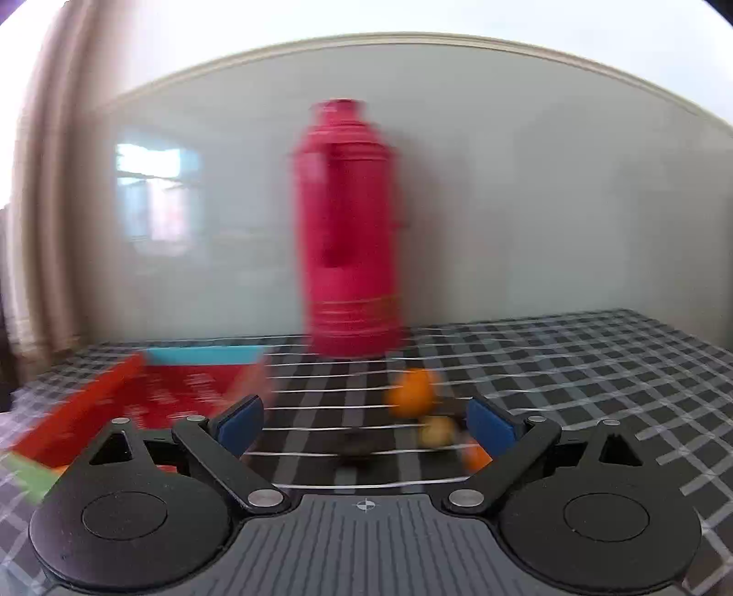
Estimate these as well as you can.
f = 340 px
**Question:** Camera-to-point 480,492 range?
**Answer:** 57 mm

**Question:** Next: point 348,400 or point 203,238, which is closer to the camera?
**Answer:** point 348,400

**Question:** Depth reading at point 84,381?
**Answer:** 376 mm

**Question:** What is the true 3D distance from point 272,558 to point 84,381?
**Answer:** 528 mm

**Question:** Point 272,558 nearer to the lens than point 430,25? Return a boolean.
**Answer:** true

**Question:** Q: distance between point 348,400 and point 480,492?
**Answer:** 291 mm

